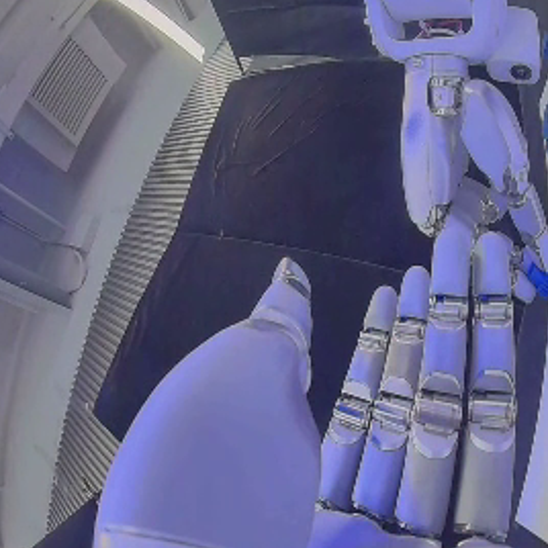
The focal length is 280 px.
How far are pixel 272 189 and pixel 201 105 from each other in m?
0.932

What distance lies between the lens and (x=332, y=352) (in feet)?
2.402

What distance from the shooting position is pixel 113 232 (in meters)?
1.523

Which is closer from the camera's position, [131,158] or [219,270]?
[219,270]

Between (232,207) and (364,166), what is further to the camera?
(232,207)

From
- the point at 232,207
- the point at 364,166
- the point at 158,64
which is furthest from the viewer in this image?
the point at 158,64

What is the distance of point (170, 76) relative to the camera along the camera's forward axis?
177.8 centimetres

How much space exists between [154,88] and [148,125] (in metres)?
0.259

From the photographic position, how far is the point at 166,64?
179.5cm

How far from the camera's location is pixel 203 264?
1.048 meters

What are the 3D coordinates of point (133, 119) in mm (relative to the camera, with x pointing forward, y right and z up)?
(1686, -933, 862)

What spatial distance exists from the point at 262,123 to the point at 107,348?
1.124 meters

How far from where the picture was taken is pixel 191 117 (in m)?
1.589

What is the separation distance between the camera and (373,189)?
0.840 metres

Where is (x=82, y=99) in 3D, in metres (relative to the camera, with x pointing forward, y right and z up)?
(1.523, -1.254, 0.985)

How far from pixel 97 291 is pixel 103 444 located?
27.31 inches

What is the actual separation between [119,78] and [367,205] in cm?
192.2

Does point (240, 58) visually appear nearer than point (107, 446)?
No

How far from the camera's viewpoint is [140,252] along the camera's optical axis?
134.8 centimetres

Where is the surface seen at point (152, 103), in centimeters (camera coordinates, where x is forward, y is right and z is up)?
(171.9, -82.2, 95.7)

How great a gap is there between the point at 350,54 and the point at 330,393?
1.206 metres

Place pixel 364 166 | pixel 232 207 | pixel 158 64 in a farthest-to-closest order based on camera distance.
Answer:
pixel 158 64 > pixel 232 207 > pixel 364 166

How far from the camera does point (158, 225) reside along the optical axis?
1.347m
